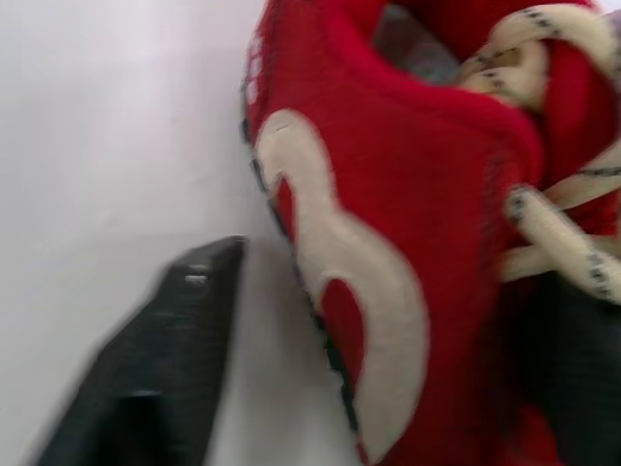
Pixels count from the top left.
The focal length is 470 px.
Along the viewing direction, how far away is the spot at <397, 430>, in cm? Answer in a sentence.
The spot at <397, 430> sits 7.6cm from the camera.
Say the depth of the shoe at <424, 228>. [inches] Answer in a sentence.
The camera is separated from the shoe at <424, 228> by 2.6in.
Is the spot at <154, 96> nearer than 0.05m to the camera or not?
no
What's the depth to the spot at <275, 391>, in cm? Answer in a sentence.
In this image, the depth of the spot at <275, 391> is roughly 9.6cm.
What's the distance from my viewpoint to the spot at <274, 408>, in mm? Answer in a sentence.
From the viewpoint of this photo, the spot at <274, 408> is 95mm away.
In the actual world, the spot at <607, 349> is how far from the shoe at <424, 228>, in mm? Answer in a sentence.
A string stretched from the spot at <607, 349> to the shoe at <424, 228> would measure 29mm.
